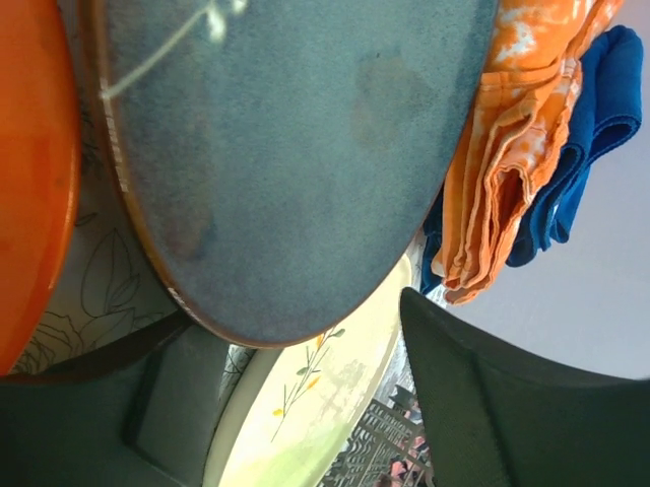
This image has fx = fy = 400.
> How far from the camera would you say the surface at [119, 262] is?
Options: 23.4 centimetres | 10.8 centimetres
10.8 centimetres
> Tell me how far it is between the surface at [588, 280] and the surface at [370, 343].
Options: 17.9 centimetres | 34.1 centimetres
34.1 centimetres
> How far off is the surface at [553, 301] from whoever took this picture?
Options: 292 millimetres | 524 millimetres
524 millimetres
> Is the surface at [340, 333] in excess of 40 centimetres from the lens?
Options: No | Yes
No
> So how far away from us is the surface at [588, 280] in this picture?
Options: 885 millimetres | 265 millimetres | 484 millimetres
484 millimetres
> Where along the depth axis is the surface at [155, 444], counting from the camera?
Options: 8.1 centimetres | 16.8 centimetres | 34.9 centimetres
8.1 centimetres
